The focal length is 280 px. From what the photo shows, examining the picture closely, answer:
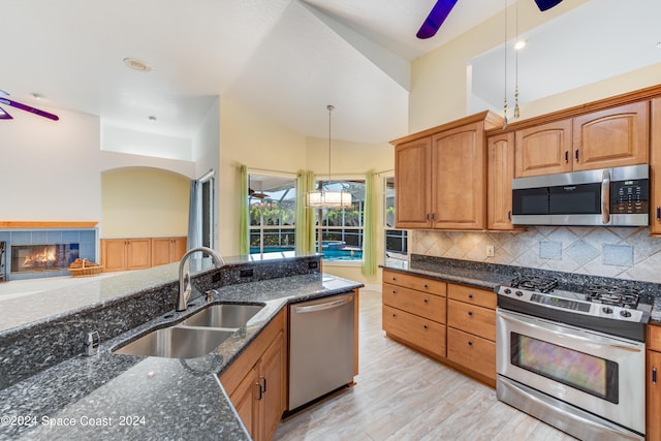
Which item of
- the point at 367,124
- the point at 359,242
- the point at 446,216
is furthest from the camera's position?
the point at 359,242

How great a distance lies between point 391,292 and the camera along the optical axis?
10.3 ft

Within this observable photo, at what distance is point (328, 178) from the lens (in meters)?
5.57

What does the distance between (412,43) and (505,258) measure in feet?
8.31

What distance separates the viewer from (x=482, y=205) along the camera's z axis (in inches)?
100

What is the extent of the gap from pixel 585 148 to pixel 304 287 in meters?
2.32

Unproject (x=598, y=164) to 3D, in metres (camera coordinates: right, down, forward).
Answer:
(1.90, -0.40, 1.97)

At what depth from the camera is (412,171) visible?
3.15m

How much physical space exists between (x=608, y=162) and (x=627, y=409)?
155 cm

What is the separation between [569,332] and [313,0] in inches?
129

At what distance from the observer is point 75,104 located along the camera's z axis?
494cm

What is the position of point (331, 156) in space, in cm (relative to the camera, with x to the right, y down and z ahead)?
(1, -128, 555)

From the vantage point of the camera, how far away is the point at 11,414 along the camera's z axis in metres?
0.72

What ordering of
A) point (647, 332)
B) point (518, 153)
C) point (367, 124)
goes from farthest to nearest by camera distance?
point (367, 124)
point (518, 153)
point (647, 332)

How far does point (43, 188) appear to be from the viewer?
16.7ft

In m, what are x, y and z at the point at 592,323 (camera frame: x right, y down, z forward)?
(1.63, 0.64, 1.73)

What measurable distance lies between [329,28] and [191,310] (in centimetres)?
274

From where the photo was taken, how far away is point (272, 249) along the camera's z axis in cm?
530

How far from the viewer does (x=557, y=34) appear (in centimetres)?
256

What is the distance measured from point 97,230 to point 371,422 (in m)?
6.29

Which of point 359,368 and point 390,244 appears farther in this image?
point 390,244

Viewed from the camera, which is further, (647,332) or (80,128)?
(80,128)
